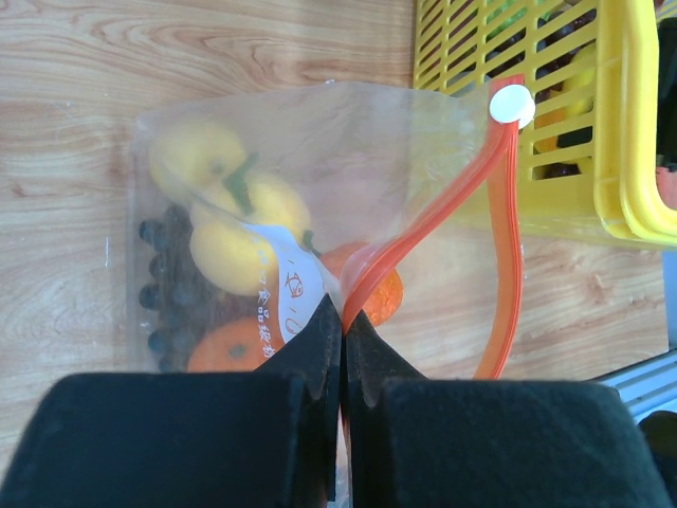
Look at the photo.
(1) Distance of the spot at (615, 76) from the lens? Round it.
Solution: Estimated at 19 cm.
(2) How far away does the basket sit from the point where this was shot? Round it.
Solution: The basket sits about 18 cm away.
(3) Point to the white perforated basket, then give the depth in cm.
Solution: I'd need a view that shows the white perforated basket, and this one doesn't.
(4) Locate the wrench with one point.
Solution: I can't see the wrench here.
